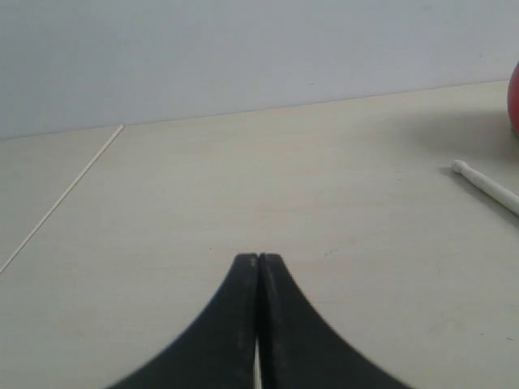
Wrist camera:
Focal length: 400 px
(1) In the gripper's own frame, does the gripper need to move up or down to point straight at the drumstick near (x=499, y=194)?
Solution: down
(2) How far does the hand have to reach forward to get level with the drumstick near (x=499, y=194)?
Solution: about 266mm
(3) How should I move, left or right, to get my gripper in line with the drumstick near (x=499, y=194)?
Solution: right
